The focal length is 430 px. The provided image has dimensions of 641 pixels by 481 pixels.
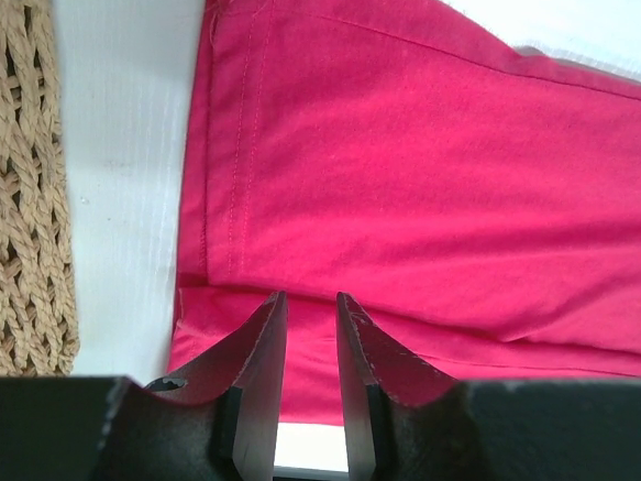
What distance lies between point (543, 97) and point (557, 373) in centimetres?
19.0

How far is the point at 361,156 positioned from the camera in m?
0.203

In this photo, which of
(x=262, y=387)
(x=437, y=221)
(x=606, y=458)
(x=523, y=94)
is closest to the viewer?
(x=606, y=458)

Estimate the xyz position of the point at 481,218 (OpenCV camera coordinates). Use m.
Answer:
(0.080, -0.011, 0.226)

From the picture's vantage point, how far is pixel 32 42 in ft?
0.502

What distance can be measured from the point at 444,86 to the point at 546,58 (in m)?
0.042

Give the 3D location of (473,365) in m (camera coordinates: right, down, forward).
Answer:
(0.096, 0.079, 0.283)

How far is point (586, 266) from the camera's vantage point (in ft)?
0.806

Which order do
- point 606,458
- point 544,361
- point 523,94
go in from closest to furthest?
point 606,458, point 523,94, point 544,361

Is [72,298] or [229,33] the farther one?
[72,298]

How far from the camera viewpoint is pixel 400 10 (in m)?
0.169

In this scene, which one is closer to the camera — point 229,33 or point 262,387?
point 262,387

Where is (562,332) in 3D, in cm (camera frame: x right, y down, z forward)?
(15.2, 5.8, 28.2)

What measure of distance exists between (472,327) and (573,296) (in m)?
0.059

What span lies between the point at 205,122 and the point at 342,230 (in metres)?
0.083

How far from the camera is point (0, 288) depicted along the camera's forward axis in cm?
16.5

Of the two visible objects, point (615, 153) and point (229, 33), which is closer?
point (229, 33)

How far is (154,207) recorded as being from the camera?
21.6cm

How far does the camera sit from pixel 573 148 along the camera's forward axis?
0.672 ft

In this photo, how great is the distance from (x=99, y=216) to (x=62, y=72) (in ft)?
0.227

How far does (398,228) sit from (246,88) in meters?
0.099

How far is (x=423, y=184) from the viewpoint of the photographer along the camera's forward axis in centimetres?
21.3

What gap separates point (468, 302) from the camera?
0.257 m
